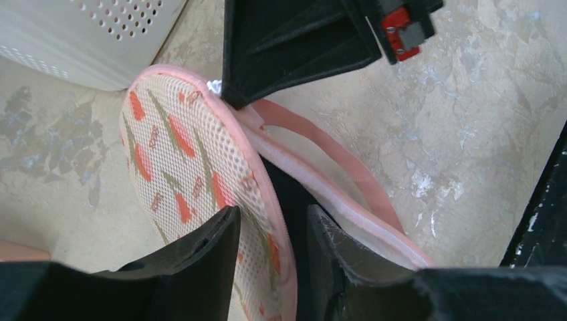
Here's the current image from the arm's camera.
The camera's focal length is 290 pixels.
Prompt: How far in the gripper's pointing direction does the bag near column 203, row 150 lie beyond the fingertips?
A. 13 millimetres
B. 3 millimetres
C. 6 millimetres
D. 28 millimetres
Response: D

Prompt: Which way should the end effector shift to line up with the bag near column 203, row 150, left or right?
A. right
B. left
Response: B

